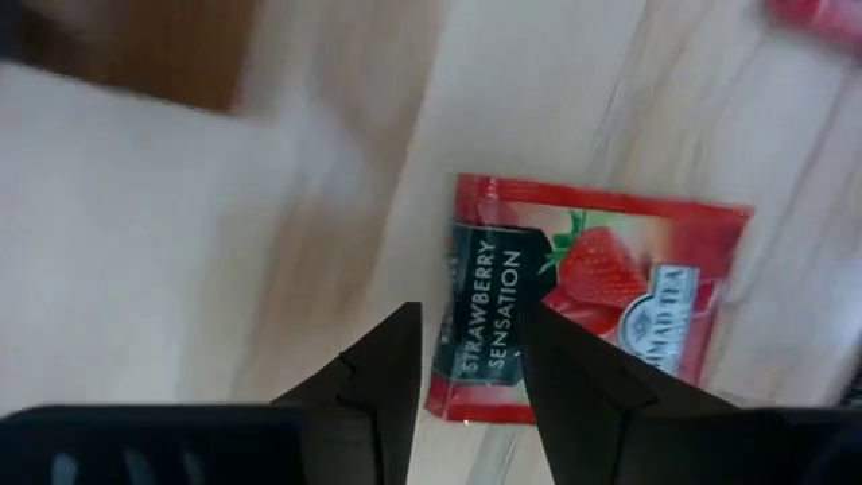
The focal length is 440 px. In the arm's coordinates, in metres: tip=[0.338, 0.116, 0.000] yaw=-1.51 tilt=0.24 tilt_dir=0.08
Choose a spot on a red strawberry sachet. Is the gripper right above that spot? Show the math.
Red strawberry sachet: at (586, 303)
Where the gripper would land: (473, 322)
Offset right in the picture ≈ 0.028 m
Offset up in the picture ≈ 0.005 m
Picture right, in the arm's axes = (cos(yaw), sin(yaw)) = (cos(-1.51), sin(-1.51)) = (0.061, -0.998)
Picture up, in the arm's axes = (-sin(yaw), cos(yaw)) = (0.998, 0.061)
Move = offset right * picture right + offset up * picture up = 0.028 * (0.061, -0.998) + 0.005 * (0.998, 0.061) = (0.007, -0.028) m
Goal = tip + move = (0.338, 0.116) + (0.007, -0.028) = (0.345, 0.088) m
Length of the move = sqrt(0.007^2 + (-0.028)^2) = 0.029 m
Lined up (within 0.02 m)? 0.029 >= 0.02, so no
